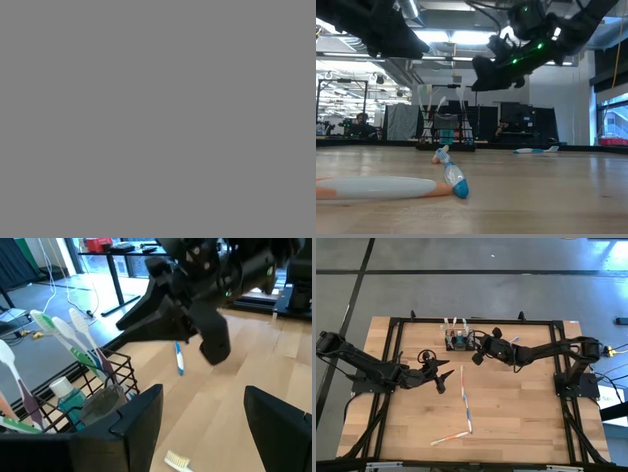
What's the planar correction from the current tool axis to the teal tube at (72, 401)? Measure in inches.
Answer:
Left 6.3 inches, down 3.8 inches
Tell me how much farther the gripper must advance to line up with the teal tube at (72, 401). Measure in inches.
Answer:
Around 5.7 inches
